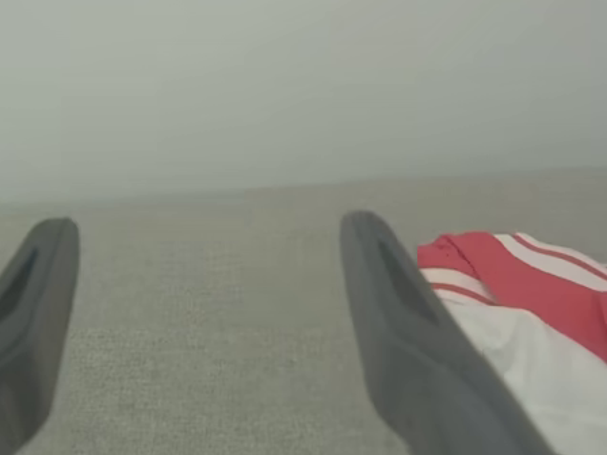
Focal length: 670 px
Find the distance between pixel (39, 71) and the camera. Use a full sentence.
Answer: The scene depth at pixel (39, 71) is 63.7 cm.
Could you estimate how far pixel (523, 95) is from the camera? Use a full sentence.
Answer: Pixel (523, 95) sits 66.0 cm from the camera.
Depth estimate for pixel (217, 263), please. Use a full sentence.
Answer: The distance between the camera and pixel (217, 263) comes out to 38.8 cm.
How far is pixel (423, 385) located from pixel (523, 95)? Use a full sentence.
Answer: Going straight from pixel (423, 385) to pixel (523, 95) covers 63.4 cm.
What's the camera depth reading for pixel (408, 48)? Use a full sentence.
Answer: Measured from the camera, pixel (408, 48) is 63.3 cm away.
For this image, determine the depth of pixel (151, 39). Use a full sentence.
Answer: The depth of pixel (151, 39) is 62.3 cm.
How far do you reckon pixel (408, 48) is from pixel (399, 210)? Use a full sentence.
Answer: The vector from pixel (408, 48) to pixel (399, 210) has a length of 25.4 cm.
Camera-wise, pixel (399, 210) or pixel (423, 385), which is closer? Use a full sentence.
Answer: Of pixel (399, 210) and pixel (423, 385), the camera is closer to pixel (423, 385).
